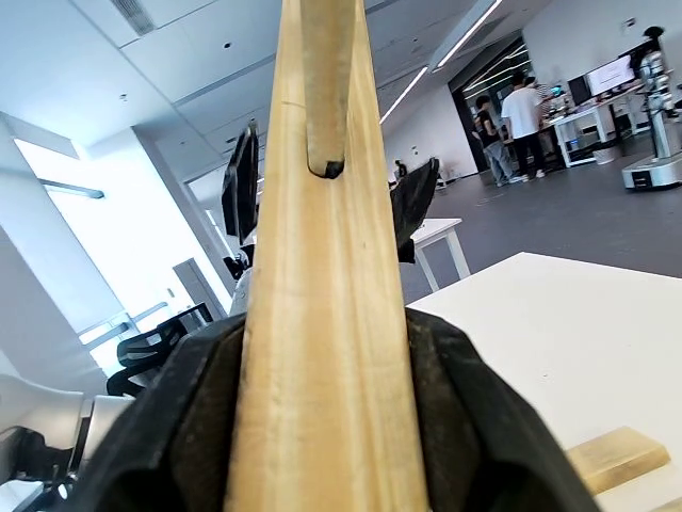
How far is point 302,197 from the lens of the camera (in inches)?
3.52

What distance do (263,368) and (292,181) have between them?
0.051 m

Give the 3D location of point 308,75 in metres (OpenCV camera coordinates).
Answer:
(-0.006, -0.047, 0.072)

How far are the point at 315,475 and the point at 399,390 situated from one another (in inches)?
0.96

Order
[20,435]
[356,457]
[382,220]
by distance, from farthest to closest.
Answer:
[20,435] > [382,220] > [356,457]

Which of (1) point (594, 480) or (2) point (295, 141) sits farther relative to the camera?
(1) point (594, 480)

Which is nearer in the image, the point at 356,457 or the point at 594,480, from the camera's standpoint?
the point at 356,457

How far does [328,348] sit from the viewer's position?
7.4 cm

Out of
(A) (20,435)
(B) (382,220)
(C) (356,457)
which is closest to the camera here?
(C) (356,457)

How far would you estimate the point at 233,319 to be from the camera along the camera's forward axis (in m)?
0.084

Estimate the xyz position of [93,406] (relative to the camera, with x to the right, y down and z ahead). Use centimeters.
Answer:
(-20.0, 10.1, 26.8)

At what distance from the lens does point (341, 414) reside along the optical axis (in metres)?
0.069

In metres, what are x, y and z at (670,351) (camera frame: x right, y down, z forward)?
(0.382, 0.075, 0.362)

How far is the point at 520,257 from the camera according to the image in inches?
30.59

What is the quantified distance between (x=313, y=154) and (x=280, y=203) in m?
0.016

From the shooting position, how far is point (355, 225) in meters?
0.088

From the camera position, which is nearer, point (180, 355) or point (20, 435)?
point (180, 355)

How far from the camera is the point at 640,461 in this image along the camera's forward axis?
0.264 meters

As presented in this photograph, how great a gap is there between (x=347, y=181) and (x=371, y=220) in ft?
0.044

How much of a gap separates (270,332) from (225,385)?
0.015 meters

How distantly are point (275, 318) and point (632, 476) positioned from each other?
0.354 meters

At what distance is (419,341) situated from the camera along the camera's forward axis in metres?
0.076

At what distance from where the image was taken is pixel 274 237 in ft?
0.282
